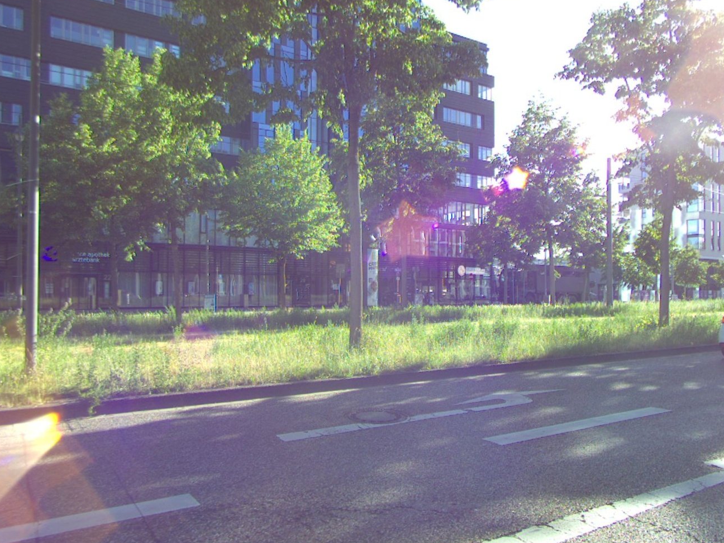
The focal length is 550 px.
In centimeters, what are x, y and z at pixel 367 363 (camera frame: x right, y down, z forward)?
(8, 142, 883)

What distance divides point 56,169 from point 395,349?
922 inches

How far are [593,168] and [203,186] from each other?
69.1 ft

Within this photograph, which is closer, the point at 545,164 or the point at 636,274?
the point at 545,164

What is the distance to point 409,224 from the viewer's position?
2488 centimetres

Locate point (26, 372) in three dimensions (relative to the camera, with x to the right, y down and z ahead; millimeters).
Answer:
(-4274, 1239, 6734)

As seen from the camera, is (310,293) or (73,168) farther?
(310,293)

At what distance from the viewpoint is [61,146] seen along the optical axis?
87.9 feet

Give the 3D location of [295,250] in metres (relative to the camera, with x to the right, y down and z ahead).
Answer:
(-3.97, -1.18, 32.39)

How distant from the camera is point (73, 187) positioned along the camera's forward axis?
2511cm

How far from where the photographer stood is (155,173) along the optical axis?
1764cm

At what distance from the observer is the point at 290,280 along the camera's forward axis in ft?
162

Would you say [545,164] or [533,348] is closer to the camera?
[533,348]

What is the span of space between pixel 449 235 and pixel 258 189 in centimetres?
3337

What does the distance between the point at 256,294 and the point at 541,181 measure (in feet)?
88.5

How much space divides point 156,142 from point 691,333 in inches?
529

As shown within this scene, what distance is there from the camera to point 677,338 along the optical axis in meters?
13.7

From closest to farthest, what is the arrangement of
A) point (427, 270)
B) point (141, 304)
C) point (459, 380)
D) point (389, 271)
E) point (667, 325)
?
point (459, 380), point (667, 325), point (141, 304), point (427, 270), point (389, 271)

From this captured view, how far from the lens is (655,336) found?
1344cm

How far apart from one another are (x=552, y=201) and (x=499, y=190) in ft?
10.8

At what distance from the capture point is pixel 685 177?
15545 millimetres

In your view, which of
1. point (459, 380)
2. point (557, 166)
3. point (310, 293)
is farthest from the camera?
point (310, 293)

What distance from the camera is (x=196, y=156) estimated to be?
64.0ft
